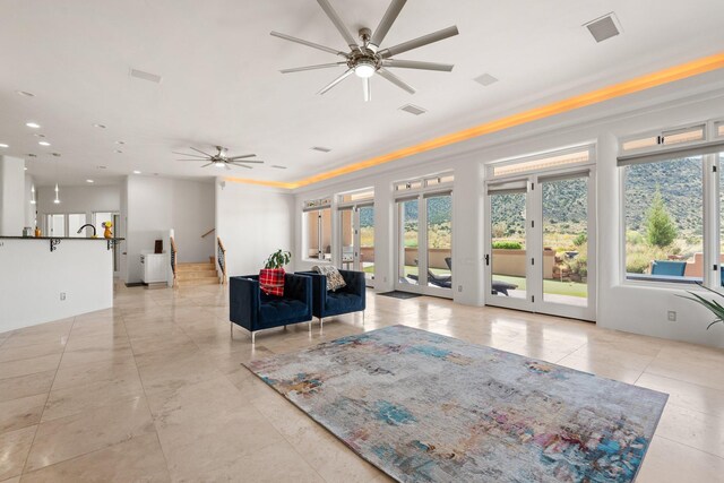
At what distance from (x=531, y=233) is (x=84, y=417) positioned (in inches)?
253

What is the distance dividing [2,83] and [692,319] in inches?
381

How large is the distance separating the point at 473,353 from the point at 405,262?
473 centimetres

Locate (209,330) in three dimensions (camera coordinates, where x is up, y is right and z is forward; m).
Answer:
(-1.33, -2.26, 4.87)

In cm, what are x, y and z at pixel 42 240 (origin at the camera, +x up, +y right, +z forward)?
(2, -518, 531)

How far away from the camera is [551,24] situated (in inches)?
131

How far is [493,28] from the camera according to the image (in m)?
3.40

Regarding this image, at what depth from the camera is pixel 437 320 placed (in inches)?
214

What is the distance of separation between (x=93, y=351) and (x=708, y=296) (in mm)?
7695

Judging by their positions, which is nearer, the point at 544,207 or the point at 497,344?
the point at 497,344

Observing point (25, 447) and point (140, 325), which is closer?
point (25, 447)

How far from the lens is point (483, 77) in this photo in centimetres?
439

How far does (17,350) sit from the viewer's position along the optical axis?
157 inches

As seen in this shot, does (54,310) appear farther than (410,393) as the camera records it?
Yes

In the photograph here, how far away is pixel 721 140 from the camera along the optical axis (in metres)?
4.09

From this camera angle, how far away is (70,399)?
275 cm

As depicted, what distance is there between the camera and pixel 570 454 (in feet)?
6.68

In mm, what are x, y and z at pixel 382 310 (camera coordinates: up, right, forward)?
(-1319, 400, 6258)

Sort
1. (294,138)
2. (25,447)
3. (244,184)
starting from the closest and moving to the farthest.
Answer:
(25,447) → (294,138) → (244,184)

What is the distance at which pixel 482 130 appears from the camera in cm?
626

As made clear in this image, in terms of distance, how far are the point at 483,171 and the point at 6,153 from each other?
10858 millimetres

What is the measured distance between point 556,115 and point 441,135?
2.13 m

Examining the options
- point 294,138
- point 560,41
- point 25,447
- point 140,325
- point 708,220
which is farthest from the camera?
point 294,138
